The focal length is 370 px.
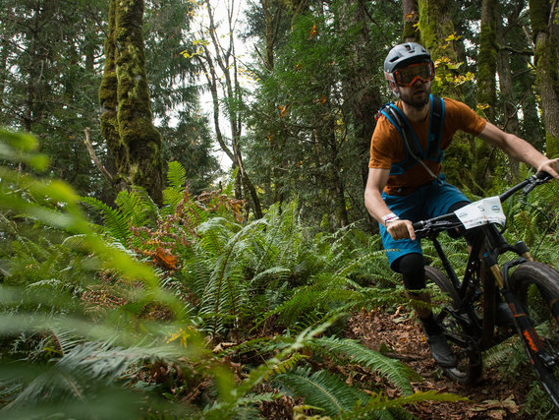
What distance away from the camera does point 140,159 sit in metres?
5.35

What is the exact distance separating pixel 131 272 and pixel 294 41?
6.76 metres

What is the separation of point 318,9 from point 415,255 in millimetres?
11348

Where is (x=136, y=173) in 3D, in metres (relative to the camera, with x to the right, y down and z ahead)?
(-1.96, -0.50, 5.31)

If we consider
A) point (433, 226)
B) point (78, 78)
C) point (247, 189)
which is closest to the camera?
point (433, 226)

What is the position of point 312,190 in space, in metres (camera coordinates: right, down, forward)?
(0.70, -0.40, 7.49)

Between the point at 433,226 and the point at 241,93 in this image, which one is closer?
the point at 433,226

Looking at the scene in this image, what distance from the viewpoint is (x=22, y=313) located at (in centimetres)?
181

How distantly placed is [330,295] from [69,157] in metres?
10.9

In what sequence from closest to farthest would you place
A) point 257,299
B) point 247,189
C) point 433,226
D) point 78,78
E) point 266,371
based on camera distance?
point 266,371
point 433,226
point 257,299
point 247,189
point 78,78

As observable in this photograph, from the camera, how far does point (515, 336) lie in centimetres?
269

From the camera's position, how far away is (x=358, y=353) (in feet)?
6.50

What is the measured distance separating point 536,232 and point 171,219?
11.9 ft

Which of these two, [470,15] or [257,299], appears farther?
[470,15]

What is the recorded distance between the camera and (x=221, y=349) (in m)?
2.07

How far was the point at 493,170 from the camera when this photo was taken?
6252 mm

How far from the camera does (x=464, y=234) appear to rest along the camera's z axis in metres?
2.56

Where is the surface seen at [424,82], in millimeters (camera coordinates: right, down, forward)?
(1074, -937, 2645)

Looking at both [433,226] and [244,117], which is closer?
[433,226]

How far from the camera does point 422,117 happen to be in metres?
2.81

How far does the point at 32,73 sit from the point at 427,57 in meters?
11.7

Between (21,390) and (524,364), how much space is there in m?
2.97

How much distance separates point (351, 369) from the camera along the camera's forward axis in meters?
2.43
